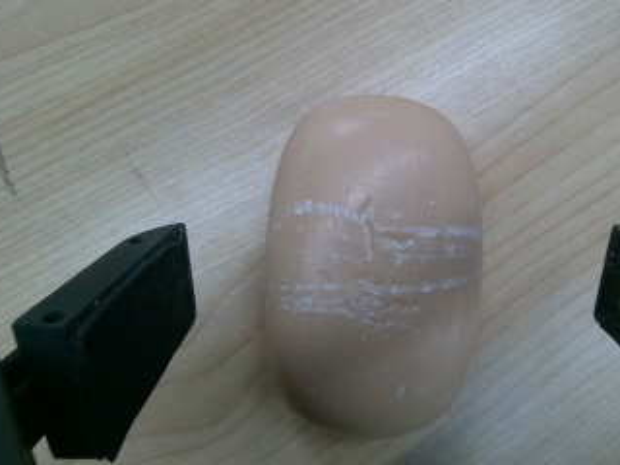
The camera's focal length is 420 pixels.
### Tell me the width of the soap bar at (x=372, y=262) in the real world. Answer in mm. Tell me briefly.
The soap bar at (x=372, y=262) measures 55 millimeters across.

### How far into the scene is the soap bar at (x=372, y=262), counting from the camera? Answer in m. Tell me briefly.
Looking through the camera, the soap bar at (x=372, y=262) is about 0.102 meters away.

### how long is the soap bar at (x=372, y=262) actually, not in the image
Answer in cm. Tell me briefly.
The longest visible dimension of the soap bar at (x=372, y=262) is 8.8 centimeters.

